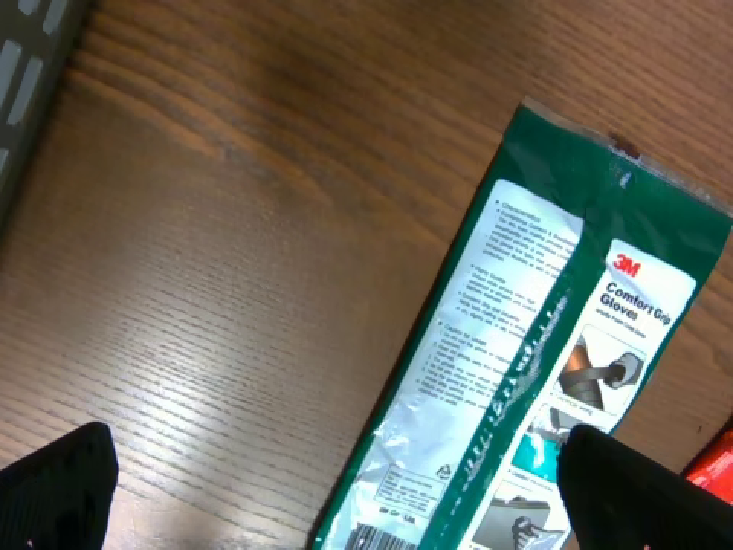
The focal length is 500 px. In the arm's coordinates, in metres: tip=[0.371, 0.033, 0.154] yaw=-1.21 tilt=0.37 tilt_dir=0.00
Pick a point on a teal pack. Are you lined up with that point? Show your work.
Teal pack: at (590, 243)
Spot straight below the gripper: (288, 307)
Error right in the image ~ 0.154 m
Error up in the image ~ 0.035 m
Image right, in the arm's axes = (cos(yaw), sin(yaw)) = (cos(-1.21), sin(-1.21)) = (0.353, -0.936)
Image up, in the arm's axes = (-sin(yaw), cos(yaw)) = (0.936, 0.353)
Move = error right * image right + error up * image up = 0.154 * (0.353, -0.936) + 0.035 * (0.936, 0.353) = (0.087, -0.132) m
Target = tip + move = (0.371, 0.033) + (0.087, -0.132) = (0.458, -0.099) m
Distance to move = sqrt(0.087**2 + (-0.132)**2) = 0.158 m
Lined up (within 0.02 m)? 0.158 >= 0.02, so no
